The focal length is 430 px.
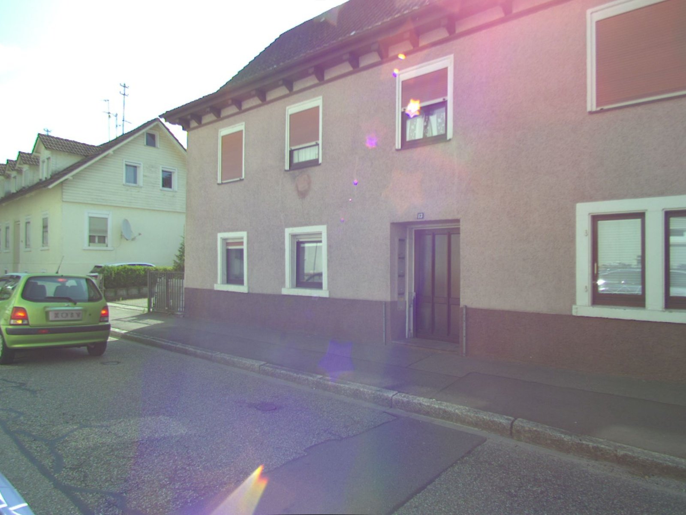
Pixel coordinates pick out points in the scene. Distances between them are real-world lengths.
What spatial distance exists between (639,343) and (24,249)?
26.8 m

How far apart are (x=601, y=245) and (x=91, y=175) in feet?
68.4

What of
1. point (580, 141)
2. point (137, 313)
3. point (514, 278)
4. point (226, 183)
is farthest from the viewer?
point (137, 313)

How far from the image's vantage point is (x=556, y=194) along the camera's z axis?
622 cm

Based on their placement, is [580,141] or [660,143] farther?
[580,141]

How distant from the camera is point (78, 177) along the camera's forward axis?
1918 cm

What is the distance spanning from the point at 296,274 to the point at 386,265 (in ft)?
8.04

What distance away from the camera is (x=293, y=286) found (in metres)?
9.46

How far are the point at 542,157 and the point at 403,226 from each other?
2605 millimetres

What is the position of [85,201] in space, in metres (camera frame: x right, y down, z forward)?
(-12.05, -2.52, 19.41)

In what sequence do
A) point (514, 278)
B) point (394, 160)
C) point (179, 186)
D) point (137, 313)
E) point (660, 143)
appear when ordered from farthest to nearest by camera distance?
point (179, 186), point (137, 313), point (394, 160), point (514, 278), point (660, 143)

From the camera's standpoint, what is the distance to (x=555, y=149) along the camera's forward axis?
6.22 metres

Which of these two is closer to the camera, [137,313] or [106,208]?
[137,313]

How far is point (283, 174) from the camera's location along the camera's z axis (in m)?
9.54

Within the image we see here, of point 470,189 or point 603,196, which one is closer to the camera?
point 603,196

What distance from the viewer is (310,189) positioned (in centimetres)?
903

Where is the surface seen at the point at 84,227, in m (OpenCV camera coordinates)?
(-12.10, -1.34, 19.43)

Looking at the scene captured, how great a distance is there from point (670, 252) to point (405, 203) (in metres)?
3.75

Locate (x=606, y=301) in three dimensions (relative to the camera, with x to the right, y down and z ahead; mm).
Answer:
(3570, 579, 6005)

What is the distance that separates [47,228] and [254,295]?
52.0 ft

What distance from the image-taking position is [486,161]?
680cm

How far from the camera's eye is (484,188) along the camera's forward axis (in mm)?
6826

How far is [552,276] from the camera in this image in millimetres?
6259
